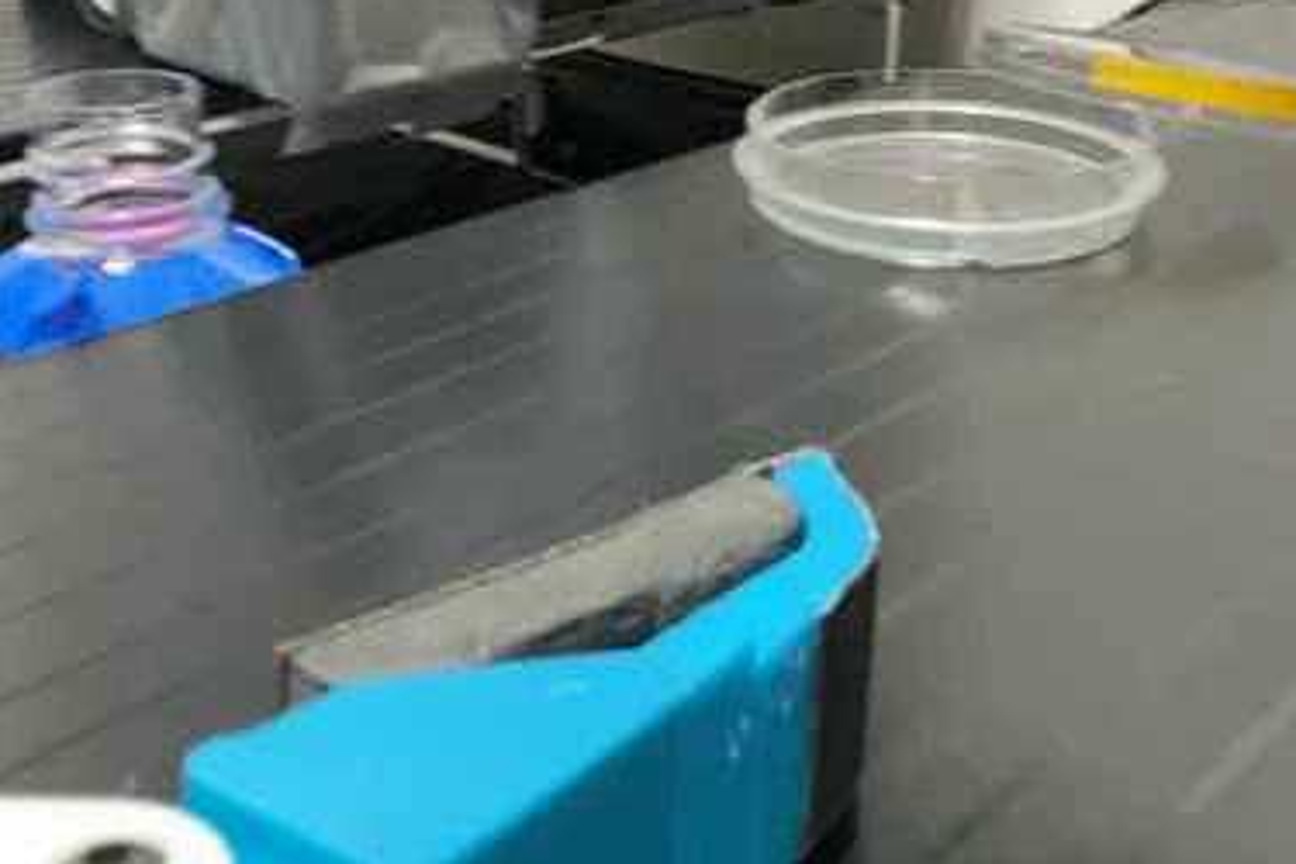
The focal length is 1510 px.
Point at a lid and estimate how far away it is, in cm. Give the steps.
Location: (903, 167)
Endpoints: (737, 167), (1162, 167)
Size in the image = 1162 - 737 = 425 px
True size ≈ 9.4 cm
Distance = focal length × true size / size in the image = 1510 × 9.4 / 425 = 33.4 cm
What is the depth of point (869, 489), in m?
0.224
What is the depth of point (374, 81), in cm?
43.2
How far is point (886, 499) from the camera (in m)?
0.220
